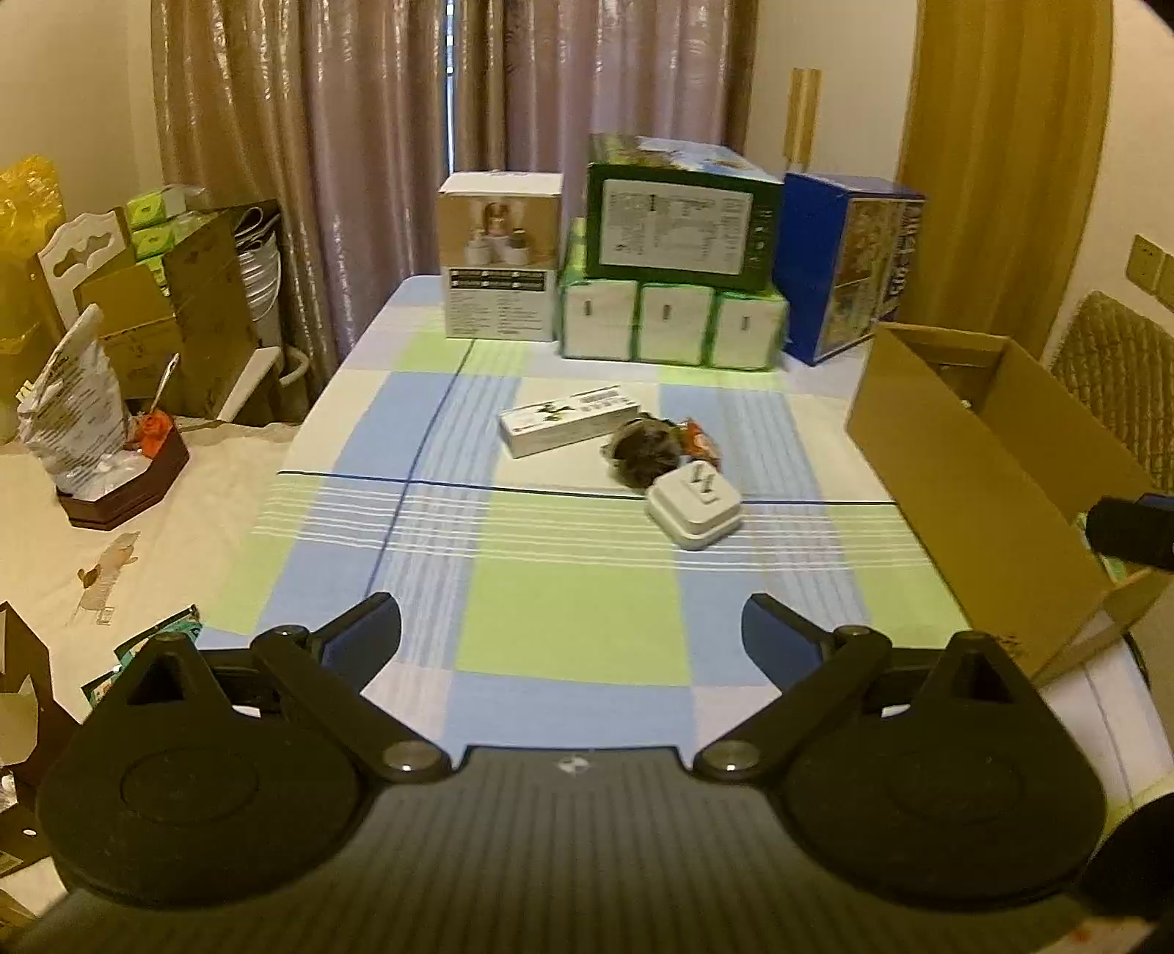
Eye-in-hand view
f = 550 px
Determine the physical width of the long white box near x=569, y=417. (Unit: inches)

1.7 in.

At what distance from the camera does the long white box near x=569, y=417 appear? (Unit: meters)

0.487 m.

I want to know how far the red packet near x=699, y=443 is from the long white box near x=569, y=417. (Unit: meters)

0.118 m.

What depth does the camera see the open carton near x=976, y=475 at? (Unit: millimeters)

337 mm.

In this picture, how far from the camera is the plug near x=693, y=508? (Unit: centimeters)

40.7 cm.

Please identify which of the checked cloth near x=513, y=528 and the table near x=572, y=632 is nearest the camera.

The table.

